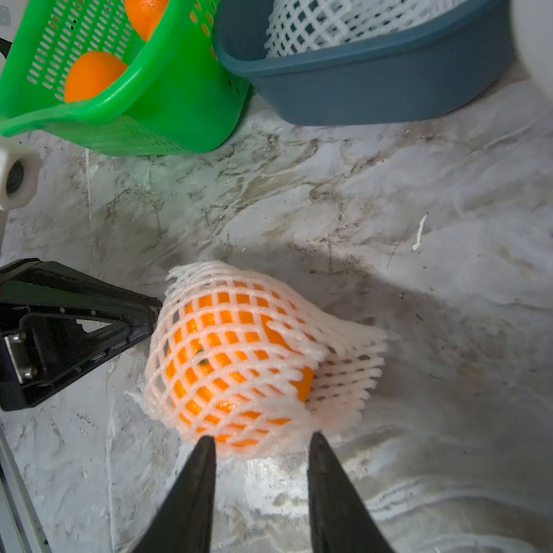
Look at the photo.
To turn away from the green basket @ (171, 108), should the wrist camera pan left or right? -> right
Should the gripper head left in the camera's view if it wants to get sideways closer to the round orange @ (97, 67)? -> yes
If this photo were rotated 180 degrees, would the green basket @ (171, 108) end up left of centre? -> no
